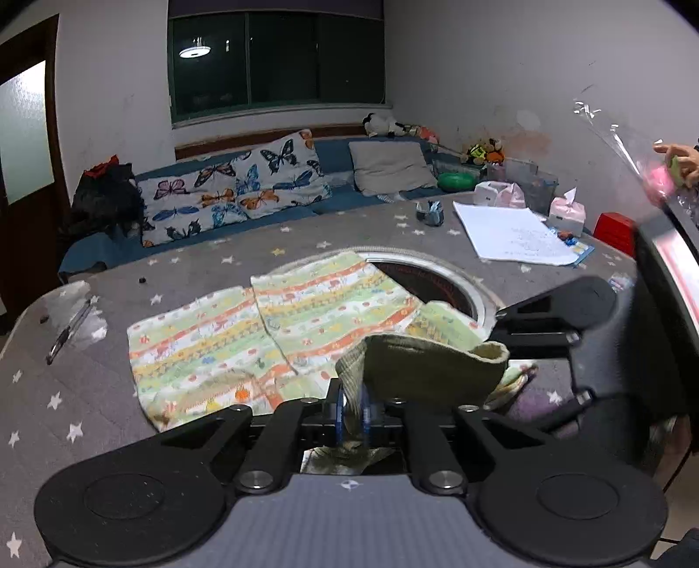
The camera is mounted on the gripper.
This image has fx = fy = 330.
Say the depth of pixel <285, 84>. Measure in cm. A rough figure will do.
228

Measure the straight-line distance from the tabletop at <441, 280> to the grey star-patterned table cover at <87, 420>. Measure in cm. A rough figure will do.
45

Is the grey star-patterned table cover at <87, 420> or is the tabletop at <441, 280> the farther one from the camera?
tabletop

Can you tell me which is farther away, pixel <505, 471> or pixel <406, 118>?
pixel <406, 118>

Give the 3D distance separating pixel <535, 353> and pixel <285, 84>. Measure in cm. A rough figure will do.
295

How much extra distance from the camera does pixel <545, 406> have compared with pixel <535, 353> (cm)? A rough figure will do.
5

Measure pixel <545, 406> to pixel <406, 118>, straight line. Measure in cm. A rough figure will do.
302

